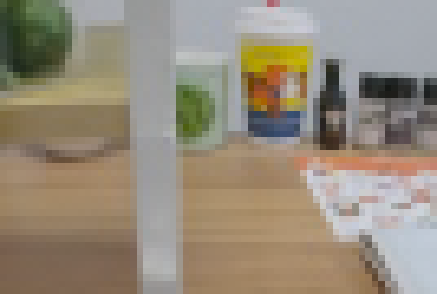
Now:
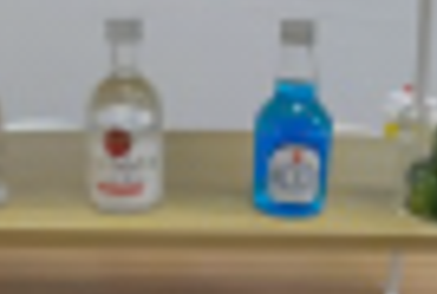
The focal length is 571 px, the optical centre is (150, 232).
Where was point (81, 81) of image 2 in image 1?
hidden
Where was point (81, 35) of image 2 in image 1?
hidden
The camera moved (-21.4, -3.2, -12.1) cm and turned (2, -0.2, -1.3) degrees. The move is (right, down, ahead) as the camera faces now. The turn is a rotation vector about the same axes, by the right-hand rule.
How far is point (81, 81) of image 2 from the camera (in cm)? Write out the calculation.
In image 1: hidden, so can't triangulate
Depth by eye ≈ 204.9 cm
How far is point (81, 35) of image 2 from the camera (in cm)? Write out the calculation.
In image 1: hidden, so can't triangulate
Depth by eye ≈ 197.9 cm
